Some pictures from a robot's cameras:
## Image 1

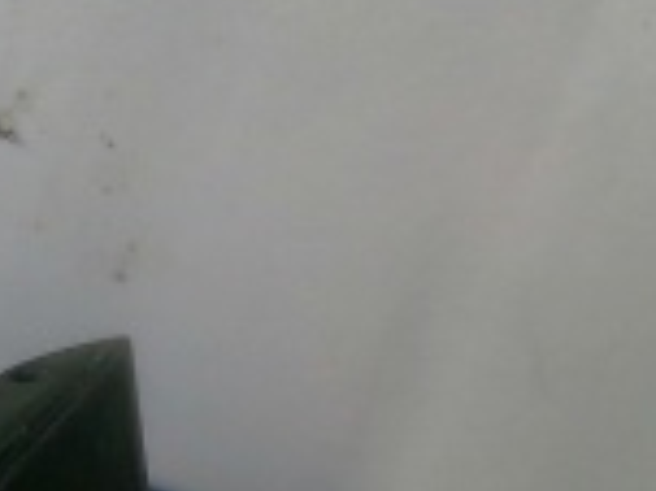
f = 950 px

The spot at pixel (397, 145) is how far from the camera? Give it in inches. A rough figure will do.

About 9 inches

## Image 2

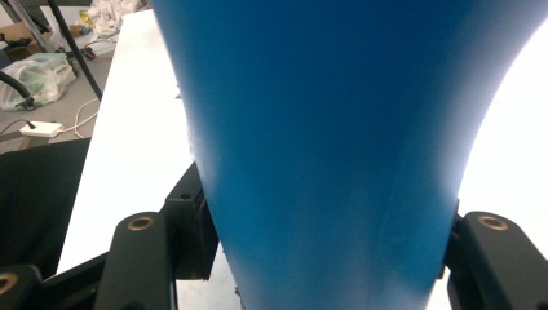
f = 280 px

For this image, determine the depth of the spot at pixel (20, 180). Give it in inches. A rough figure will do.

About 15 inches

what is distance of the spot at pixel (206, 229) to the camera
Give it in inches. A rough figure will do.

About 3 inches

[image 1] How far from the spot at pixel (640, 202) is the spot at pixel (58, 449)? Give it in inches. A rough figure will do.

About 7 inches

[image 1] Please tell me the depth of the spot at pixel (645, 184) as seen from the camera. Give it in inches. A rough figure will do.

About 9 inches

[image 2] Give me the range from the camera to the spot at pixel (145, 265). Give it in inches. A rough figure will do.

About 2 inches

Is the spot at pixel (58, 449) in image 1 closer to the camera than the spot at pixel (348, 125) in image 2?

No

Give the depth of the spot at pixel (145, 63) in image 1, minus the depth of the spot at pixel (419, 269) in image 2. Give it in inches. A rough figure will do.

7 inches

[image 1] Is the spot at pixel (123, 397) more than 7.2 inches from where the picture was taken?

No

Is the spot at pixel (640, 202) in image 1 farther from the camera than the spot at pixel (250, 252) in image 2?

Yes

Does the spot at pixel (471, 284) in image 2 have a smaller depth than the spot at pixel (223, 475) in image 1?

Yes

